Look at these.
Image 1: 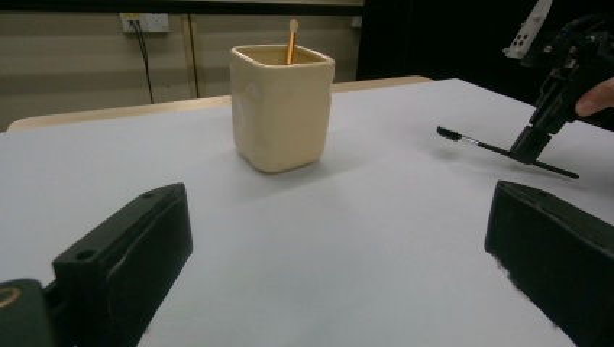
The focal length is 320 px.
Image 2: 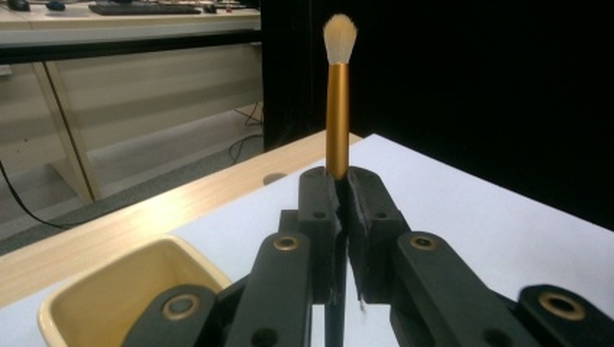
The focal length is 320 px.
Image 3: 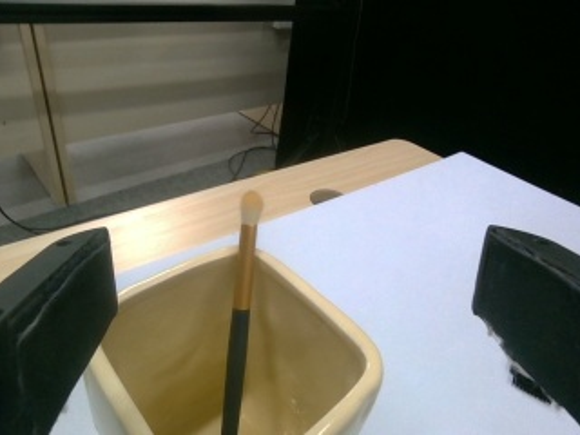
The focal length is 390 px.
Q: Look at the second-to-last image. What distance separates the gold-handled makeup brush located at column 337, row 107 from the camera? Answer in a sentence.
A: The z-distance from the camera to the gold-handled makeup brush located at column 337, row 107 is 8.3 cm.
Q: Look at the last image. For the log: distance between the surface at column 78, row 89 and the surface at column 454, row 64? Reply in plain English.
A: Straight-line distance, the surface at column 78, row 89 to the surface at column 454, row 64: 114.4 cm.
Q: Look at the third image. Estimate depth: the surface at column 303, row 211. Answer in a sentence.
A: The surface at column 303, row 211 sits 39.9 cm from the camera.
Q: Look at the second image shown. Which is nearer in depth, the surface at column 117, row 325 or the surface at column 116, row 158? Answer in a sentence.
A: Looking at the surface at column 117, row 325 and the surface at column 116, row 158, what sits nearer the lens is the surface at column 117, row 325.
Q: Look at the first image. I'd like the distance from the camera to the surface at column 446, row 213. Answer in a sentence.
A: Measured from the camera, the surface at column 446, row 213 is 29.1 cm away.
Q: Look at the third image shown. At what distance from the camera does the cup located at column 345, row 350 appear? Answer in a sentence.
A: The camera sees the cup located at column 345, row 350 at a depth of 14.5 cm.
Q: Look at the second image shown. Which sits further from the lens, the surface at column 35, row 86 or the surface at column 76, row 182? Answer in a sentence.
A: Of the surface at column 76, row 182 and the surface at column 35, row 86, the one sitting further away is the surface at column 76, row 182.
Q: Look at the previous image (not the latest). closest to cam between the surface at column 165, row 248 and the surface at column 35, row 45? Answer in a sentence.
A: Measured from the camera, the closer of the surface at column 165, row 248 and the surface at column 35, row 45 is the surface at column 165, row 248.
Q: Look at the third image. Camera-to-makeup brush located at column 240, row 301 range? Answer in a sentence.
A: The image puts the makeup brush located at column 240, row 301 at a depth of 16.0 cm.
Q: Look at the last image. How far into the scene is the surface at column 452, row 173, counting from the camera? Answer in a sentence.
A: The surface at column 452, row 173 is at a depth of 52.8 cm.
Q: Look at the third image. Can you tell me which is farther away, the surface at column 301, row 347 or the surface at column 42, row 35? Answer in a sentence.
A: Of the surface at column 301, row 347 and the surface at column 42, row 35, the one farther from the camera is the surface at column 42, row 35.
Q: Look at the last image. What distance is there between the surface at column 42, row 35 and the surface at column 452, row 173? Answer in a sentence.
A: The surface at column 452, row 173 lies at a distance from the surface at column 42, row 35 of about 115.3 cm.
